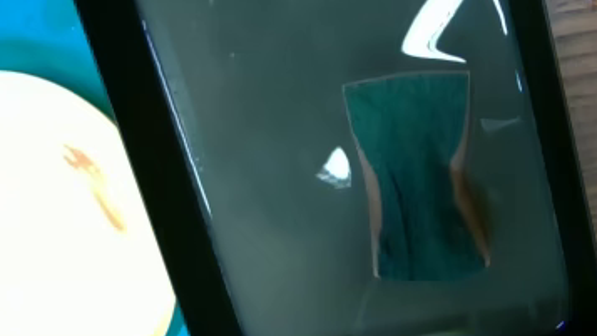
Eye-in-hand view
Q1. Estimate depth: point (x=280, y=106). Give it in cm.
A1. 27.1 cm from the camera.

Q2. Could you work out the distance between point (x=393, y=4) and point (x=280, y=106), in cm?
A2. Looks like 7.2 cm.

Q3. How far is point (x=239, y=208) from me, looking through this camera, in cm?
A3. Depth: 28.5 cm.

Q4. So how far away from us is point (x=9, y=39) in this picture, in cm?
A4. About 30.5 cm.

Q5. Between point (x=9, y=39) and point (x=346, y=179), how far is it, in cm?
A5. The distance is about 19.6 cm.

